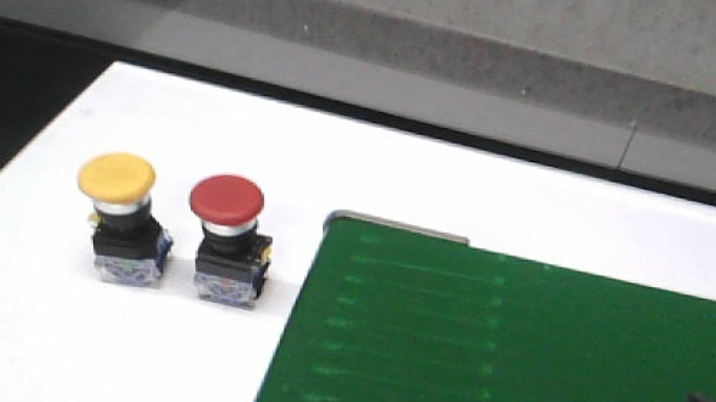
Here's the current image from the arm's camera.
If you sort the yellow button at (115, 181) and the red button at (228, 201) by x ascending, which is at index 0, the yellow button at (115, 181) or the red button at (228, 201)?
a: the yellow button
b: the red button
a
Suppose a toss meant for the yellow button at (115, 181) hit the red button at (228, 201) instead. Did it go wide to the right or left of the target, as seen by the camera?
a: left
b: right
b
